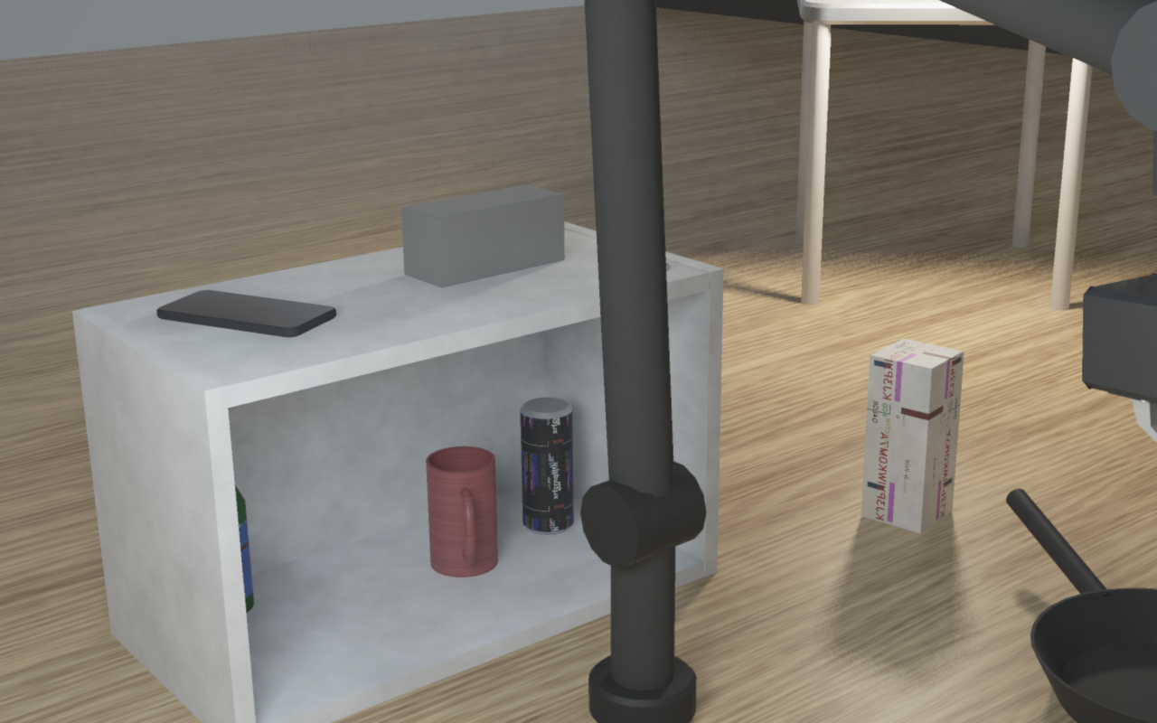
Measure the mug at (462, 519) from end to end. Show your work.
Physical size ≈ 12.8 cm
Edge pixels: (459, 446), (465, 576)
Size in the image = √((465 − 459)² + (576 − 446)²) = 130 px
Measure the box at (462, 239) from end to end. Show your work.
Physical size ≈ 15.6 cm
Edge pixels: (403, 250), (563, 221)
Size in the image = √((563 − 403)² + (250 − 221)²) = 163 px
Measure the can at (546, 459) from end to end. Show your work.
Physical size ≈ 14.1 cm
Edge pixels: (546, 397), (547, 534)
Size in the image = √((547 − 546)² + (534 − 397)²) = 137 px
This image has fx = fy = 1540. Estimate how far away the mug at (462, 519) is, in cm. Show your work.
Distance = focal length × physical size / size in the image = 1540 × 12.8 / 130 = 151.6 cm
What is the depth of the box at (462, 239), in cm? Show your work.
Distance = focal length × physical size / size in the image = 1540 × 15.6 / 163 = 147.4 cm
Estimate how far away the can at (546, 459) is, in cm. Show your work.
Distance = focal length × physical size / size in the image = 1540 × 14.1 / 137 = 158.5 cm
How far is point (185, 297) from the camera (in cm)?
133.6
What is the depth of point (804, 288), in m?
2.399
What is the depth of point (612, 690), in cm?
126.0
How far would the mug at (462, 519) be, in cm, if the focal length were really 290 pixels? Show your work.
Distance = focal length × physical size / size in the image = 290 × 12.8 / 130 = 28.6 cm
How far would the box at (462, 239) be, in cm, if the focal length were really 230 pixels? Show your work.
Distance = focal length × physical size / size in the image = 230 × 15.6 / 163 = 22.0 cm
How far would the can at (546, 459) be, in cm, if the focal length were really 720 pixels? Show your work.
Distance = focal length × physical size / size in the image = 720 × 14.1 / 137 = 74.1 cm
